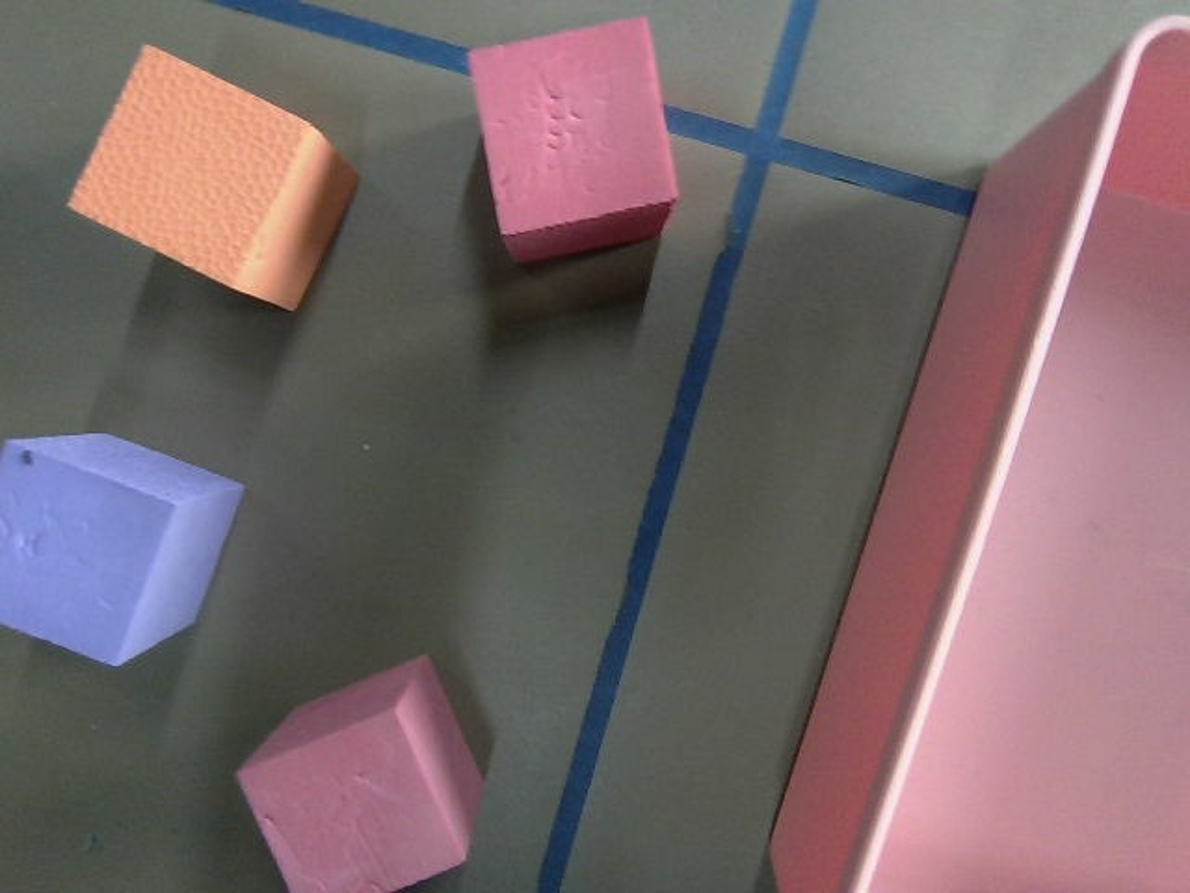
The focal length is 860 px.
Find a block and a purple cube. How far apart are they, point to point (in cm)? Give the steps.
Block: pixel (205, 172), depth ≈ 28.1 cm
Purple cube: pixel (114, 529), depth ≈ 28.7 cm
Offset across the image ≈ 12.2 cm
Depth offset = 28.7 − 28.1 = 0.6 cm
Distance = √(offset across the image² + depth offset²) = √(12.2² + 0.6²) = 12.2 cm
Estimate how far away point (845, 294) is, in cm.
34.3
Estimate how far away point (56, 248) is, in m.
0.339
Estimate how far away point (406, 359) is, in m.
0.343
